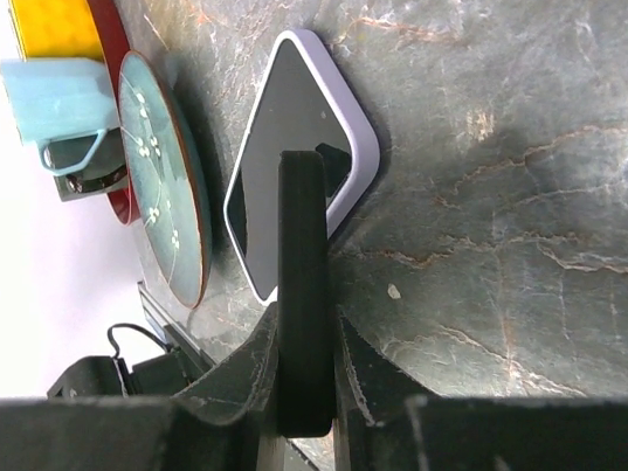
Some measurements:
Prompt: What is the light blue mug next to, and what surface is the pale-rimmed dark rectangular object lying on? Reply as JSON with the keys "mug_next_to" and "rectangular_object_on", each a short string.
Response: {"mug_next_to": "teal plate", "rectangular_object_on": "grey tabletop"}

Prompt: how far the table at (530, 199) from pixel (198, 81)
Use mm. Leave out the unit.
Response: 257

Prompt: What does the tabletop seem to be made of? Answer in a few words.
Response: Stone or a stone-like material

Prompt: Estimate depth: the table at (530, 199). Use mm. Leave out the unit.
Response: 124

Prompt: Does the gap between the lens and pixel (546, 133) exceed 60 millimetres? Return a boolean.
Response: True

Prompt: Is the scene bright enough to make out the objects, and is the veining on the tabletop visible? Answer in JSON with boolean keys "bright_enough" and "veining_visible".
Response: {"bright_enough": true, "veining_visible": true}

